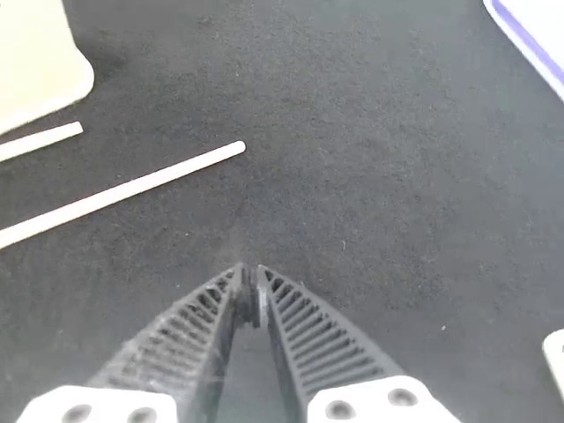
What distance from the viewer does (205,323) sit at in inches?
3.92

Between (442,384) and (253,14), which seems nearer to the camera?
(442,384)

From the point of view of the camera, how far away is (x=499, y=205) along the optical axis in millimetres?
209

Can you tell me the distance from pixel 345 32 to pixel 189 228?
15.0 centimetres

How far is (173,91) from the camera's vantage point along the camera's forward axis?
0.203 metres

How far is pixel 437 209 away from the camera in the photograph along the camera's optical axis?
202 millimetres

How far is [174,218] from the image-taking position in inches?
7.02

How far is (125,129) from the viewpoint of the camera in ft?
0.626

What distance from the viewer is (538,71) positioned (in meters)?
0.249

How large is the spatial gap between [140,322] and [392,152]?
146mm

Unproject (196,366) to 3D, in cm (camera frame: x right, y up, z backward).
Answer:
(-1.7, -3.5, -8.7)

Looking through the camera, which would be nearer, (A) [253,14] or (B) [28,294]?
(B) [28,294]

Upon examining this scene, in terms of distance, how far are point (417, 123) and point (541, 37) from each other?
121 mm

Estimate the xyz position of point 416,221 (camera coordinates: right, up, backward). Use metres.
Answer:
(0.069, -0.008, -0.197)

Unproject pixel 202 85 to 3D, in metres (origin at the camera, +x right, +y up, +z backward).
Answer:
(-0.039, 0.063, -0.208)

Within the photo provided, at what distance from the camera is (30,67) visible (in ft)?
0.588

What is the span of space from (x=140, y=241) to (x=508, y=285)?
0.172 metres

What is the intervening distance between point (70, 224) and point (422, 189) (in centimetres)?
16.6

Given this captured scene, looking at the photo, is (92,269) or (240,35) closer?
(92,269)

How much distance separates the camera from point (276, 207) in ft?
0.618

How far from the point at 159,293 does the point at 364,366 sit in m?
0.103
